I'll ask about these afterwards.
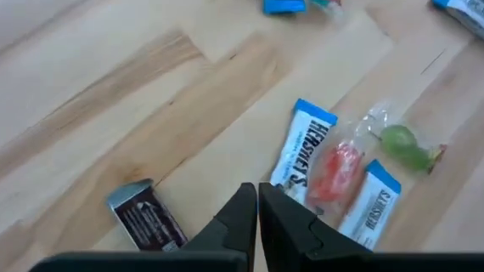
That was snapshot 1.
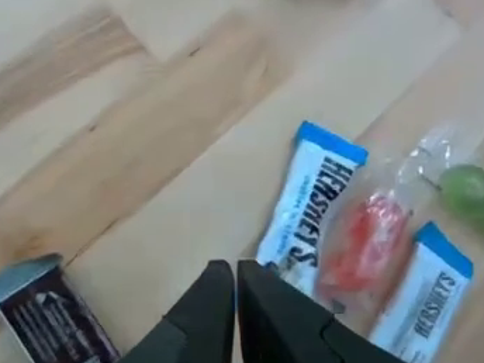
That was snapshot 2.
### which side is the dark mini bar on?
left

